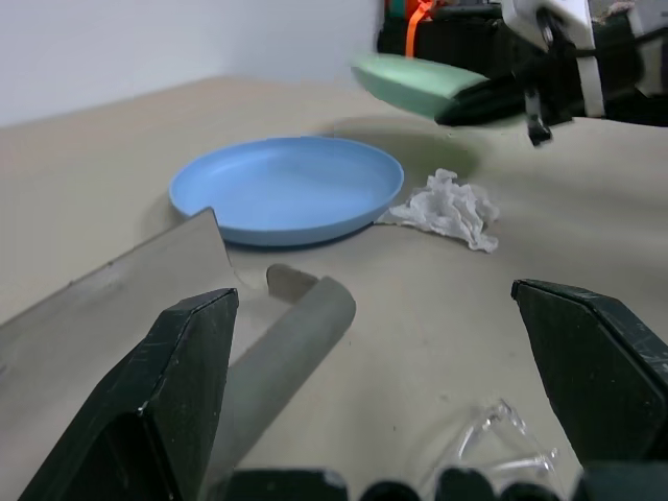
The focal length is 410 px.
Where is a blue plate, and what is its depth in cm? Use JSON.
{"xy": [290, 190], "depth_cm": 36.3}
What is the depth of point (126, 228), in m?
0.332
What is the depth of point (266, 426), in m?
0.155
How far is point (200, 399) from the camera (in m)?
0.075
